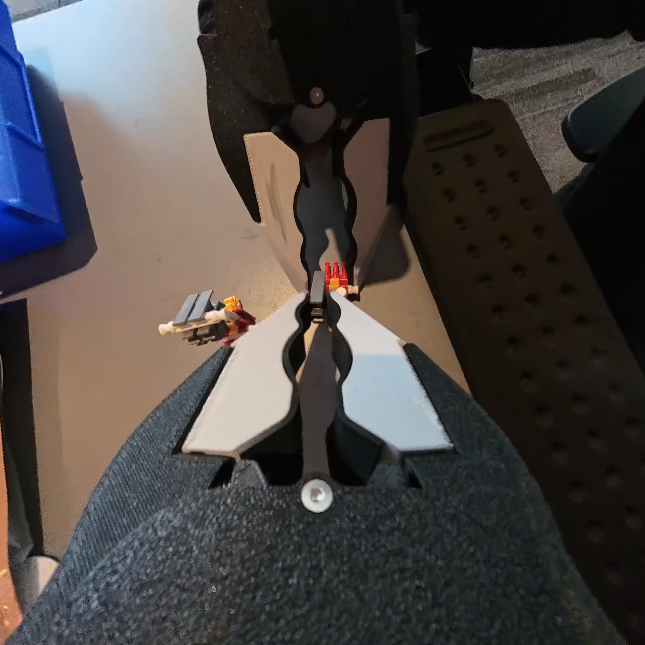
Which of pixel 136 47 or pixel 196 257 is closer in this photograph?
pixel 196 257

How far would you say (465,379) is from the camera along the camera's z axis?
0.189m

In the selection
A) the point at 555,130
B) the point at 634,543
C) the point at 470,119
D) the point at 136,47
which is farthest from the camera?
the point at 555,130

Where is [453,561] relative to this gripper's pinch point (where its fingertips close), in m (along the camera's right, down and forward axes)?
(0.021, 0.054, -0.109)

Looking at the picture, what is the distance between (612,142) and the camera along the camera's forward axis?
22.0cm

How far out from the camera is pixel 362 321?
10.8cm

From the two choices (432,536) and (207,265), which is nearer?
(432,536)

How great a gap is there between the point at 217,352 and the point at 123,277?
0.575ft

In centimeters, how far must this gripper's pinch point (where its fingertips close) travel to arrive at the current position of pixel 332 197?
10.2

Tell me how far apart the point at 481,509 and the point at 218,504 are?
5.0 cm

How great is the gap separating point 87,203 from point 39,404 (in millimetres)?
160

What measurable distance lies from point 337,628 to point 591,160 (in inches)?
18.54

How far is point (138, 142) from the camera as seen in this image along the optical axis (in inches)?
8.94

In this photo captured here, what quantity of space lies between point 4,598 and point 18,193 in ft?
0.821

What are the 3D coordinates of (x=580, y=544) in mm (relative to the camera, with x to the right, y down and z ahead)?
(145, 124, 152)

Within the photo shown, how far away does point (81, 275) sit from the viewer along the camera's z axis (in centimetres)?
21.3

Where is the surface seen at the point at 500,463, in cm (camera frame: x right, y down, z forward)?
(3.9, 3.1, 6.0)

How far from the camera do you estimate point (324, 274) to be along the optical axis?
0.475 feet

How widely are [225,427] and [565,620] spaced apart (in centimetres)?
6.7

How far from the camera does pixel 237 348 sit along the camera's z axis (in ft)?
0.309

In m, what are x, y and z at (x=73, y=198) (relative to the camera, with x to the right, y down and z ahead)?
(-0.205, -0.102, 0.223)

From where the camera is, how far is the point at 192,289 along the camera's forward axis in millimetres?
207

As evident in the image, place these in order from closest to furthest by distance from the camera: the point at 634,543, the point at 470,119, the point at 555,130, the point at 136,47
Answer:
the point at 634,543, the point at 470,119, the point at 136,47, the point at 555,130

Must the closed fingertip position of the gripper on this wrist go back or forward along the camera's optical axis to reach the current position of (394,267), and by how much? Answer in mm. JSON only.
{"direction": "forward", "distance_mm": 50}

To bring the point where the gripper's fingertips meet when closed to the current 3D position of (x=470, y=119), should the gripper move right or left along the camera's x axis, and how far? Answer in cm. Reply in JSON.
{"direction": "right", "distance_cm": 10.7}

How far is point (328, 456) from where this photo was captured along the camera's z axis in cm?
18.5

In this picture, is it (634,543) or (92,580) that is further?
(634,543)
